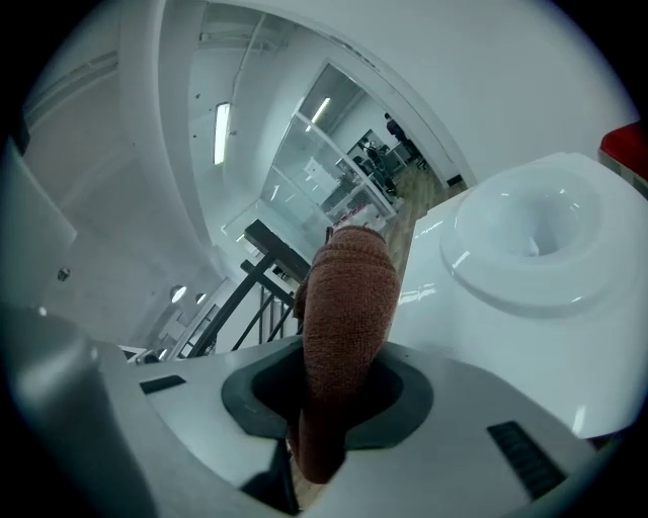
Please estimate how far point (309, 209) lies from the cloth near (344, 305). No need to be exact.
Around 11 ft.
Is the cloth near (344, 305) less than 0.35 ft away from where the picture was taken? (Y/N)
Y.
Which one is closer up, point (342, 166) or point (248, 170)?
Point (342, 166).
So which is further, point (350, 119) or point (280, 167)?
Point (350, 119).
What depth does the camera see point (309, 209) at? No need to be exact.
Around 11 ft.
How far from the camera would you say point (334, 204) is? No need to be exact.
Around 10 ft.
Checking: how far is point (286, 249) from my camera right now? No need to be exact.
Around 4 ft.
